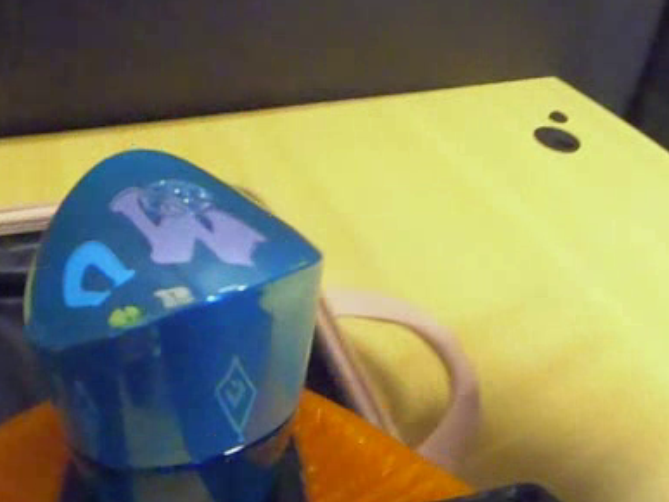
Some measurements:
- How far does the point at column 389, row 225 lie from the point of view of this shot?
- 44 centimeters
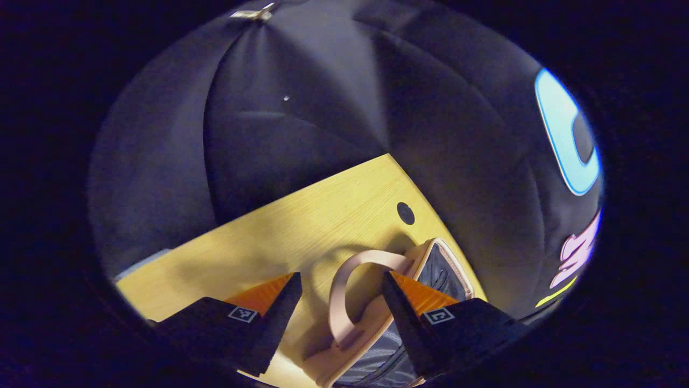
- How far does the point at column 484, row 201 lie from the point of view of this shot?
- 26 centimeters
